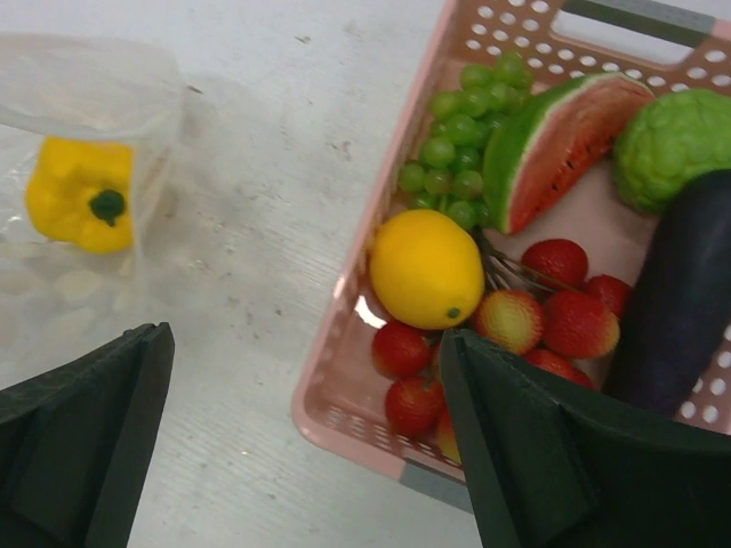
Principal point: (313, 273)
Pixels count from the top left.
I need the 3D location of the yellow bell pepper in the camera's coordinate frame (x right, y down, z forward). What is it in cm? (-14.2, -4.8, 29.6)
